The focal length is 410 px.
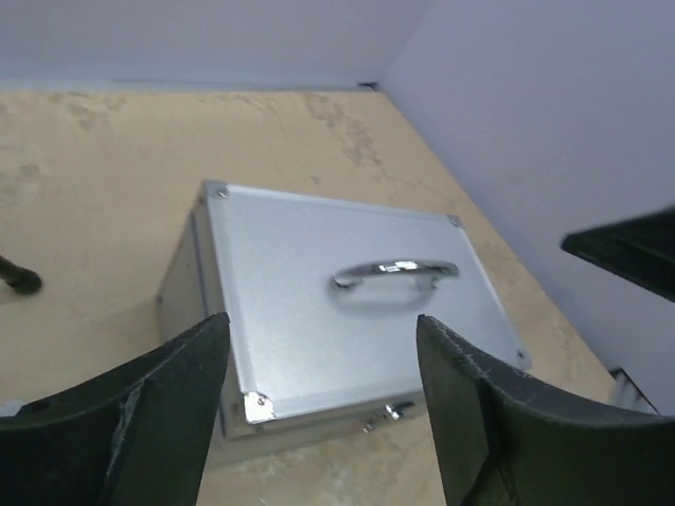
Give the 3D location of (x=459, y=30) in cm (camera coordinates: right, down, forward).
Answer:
(21.2, -41.7, 75.1)

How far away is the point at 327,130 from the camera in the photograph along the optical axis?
0.668 metres

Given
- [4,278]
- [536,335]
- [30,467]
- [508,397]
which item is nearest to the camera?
[30,467]

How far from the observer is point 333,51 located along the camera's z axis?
0.715 meters

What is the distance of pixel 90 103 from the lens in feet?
1.482

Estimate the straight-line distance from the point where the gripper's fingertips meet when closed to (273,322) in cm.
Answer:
9.4

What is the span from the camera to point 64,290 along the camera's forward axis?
0.335 meters

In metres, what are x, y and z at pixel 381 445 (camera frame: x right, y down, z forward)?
(0.037, 0.188, 0.408)

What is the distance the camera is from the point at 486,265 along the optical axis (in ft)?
2.276

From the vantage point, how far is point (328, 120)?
687 mm

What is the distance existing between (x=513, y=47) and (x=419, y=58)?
185mm

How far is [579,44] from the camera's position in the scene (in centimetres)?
63.9

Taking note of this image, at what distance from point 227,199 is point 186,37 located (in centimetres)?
37.2

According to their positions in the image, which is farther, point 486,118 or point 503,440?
point 486,118

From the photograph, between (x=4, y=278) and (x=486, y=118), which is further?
(x=486, y=118)

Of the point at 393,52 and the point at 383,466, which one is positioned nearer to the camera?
the point at 383,466

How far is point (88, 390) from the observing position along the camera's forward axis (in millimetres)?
81

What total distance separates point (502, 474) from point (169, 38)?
23.06 inches

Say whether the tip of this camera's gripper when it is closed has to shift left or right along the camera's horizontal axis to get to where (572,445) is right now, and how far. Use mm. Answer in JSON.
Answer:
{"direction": "right", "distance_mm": 37}

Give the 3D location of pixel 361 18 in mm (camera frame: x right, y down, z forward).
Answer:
(29, -402, 689)

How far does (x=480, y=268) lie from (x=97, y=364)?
0.332m

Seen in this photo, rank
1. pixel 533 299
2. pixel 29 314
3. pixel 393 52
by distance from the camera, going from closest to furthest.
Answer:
pixel 29 314 < pixel 533 299 < pixel 393 52

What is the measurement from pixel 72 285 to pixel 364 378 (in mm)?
261

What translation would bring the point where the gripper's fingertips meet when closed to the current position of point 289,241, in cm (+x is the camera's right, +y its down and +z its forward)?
(-2.8, -3.4, 12.7)

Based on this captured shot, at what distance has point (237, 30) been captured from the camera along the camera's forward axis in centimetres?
55.8

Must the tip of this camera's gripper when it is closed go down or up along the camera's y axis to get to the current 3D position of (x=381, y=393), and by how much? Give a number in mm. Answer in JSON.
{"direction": "down", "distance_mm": 58}

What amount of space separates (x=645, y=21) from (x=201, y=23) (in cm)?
61.7
